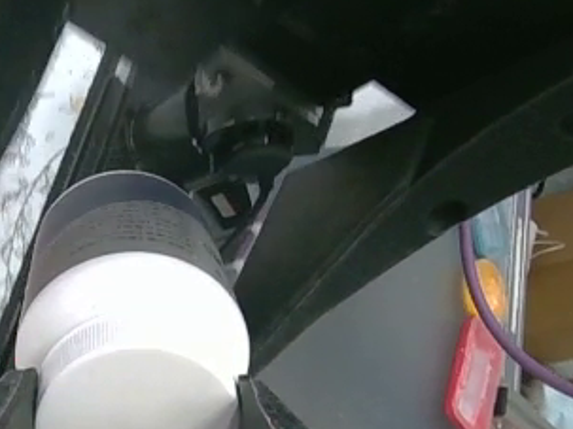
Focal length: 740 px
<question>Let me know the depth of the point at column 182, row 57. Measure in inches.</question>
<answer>7.5 in</answer>
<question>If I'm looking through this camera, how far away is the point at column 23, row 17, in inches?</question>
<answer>5.5 in</answer>
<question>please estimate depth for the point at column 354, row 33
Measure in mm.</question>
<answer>168 mm</answer>
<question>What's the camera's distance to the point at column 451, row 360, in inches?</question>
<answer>29.5 in</answer>
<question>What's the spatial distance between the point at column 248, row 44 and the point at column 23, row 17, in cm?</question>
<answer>5.8 cm</answer>
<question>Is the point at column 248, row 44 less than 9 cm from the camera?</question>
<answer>Nope</answer>
